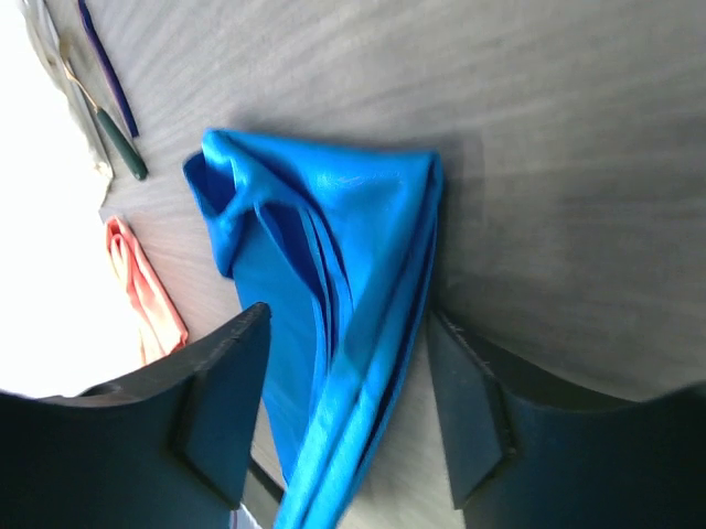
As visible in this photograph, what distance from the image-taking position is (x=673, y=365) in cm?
9.6

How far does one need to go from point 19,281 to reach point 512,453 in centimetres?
85.9

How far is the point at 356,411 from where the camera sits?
0.147 meters

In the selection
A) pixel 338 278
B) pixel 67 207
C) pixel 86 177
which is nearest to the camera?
pixel 338 278

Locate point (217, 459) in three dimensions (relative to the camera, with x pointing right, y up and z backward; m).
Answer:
(-0.030, -0.042, -0.093)

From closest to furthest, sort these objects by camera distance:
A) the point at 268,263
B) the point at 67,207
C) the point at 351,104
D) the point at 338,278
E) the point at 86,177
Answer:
the point at 351,104 < the point at 338,278 < the point at 268,263 < the point at 86,177 < the point at 67,207

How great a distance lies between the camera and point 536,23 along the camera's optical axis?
0.305ft

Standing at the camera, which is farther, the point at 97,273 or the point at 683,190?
the point at 97,273

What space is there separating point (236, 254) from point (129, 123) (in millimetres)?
205

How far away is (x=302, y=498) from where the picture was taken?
166mm

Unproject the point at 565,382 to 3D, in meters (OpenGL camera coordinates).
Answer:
(0.040, -0.023, -0.082)

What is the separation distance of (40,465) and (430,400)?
0.482 ft

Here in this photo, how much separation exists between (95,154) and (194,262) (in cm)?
22.1

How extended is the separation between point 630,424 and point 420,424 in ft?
0.495

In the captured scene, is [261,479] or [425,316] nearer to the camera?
[425,316]

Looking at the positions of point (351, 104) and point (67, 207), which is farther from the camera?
point (67, 207)

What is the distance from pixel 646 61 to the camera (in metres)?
0.080

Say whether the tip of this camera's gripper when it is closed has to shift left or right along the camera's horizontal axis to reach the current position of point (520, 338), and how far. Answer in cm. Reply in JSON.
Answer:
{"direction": "right", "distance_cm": 5.2}

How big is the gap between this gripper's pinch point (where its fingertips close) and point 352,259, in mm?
21

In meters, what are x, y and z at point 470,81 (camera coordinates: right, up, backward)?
(0.030, 0.047, -0.110)

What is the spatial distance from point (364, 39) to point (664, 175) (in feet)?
0.301

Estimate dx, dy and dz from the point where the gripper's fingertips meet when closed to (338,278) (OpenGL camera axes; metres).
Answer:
(-0.004, 0.012, -0.019)

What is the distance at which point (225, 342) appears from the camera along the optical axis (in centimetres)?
10.6

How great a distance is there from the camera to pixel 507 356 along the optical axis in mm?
97

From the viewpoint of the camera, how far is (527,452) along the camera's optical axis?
63 millimetres

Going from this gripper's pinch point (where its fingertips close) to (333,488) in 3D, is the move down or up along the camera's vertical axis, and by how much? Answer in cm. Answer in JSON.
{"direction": "down", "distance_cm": 6.5}

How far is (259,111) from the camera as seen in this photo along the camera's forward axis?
0.644 feet
